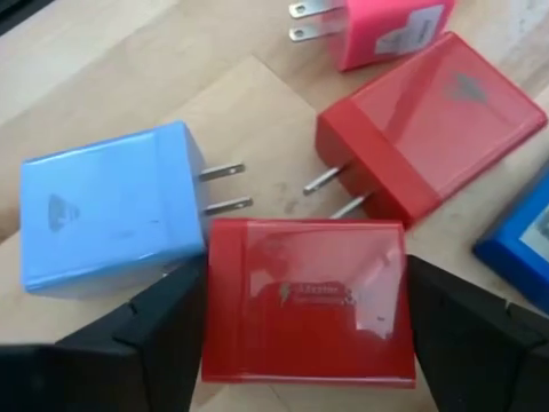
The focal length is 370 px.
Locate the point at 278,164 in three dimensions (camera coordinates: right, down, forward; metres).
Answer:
(0.001, -0.016, 0.143)

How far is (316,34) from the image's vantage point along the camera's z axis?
147 mm

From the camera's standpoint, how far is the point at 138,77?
15.9cm

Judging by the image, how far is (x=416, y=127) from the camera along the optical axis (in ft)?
0.368

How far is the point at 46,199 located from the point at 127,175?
1.01 inches

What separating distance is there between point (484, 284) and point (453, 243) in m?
0.016

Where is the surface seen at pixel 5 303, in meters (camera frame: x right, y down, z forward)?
(-0.098, 0.036, 0.131)

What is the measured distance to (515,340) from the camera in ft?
0.200

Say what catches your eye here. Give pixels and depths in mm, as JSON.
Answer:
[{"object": "pink charger", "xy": [386, 25], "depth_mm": 129}, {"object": "red charger", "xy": [305, 300], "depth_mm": 95}, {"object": "light-blue charger", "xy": [111, 206], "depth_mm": 107}]

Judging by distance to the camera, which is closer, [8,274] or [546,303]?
[546,303]

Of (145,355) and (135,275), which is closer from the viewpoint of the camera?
(145,355)

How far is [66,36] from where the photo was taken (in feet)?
0.553

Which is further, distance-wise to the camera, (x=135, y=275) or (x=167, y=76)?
(x=167, y=76)

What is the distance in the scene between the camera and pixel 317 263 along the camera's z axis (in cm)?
9.8

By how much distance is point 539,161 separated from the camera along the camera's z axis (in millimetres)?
137

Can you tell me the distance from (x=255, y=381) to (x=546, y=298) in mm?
91

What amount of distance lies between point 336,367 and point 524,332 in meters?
0.042

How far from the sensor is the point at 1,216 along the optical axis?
0.142 metres
